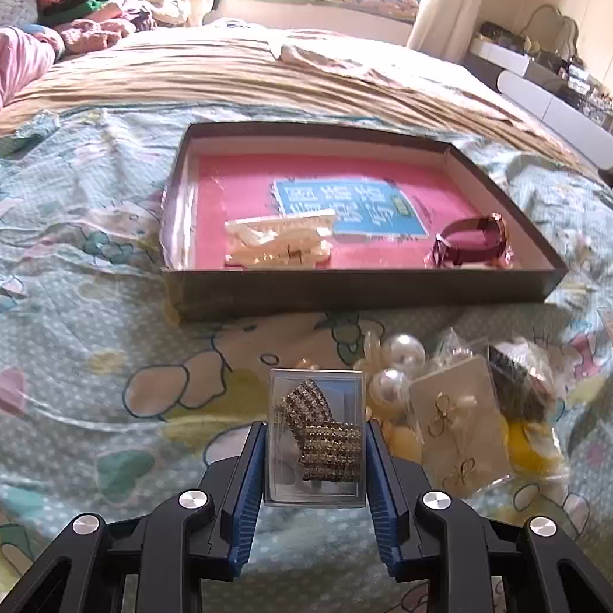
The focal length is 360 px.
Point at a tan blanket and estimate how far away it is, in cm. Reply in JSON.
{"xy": [255, 74], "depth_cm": 55.5}
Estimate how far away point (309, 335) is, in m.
0.200
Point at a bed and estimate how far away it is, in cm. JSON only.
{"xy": [22, 302], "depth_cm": 18.0}
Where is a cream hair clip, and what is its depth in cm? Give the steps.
Location: (282, 241)
Opposite edges: (229, 240), (328, 238)
Span in the image = sqrt((328 - 229)**2 + (240 - 238)**2) = 99 px
True span ~ 6.1 cm
Distance from the camera = focal length * true span / span in the image = 360 * 6.1 / 99 = 22.2 cm
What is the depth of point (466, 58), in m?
1.904
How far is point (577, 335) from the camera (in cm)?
24.9
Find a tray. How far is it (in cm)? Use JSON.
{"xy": [500, 200], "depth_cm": 30.9}
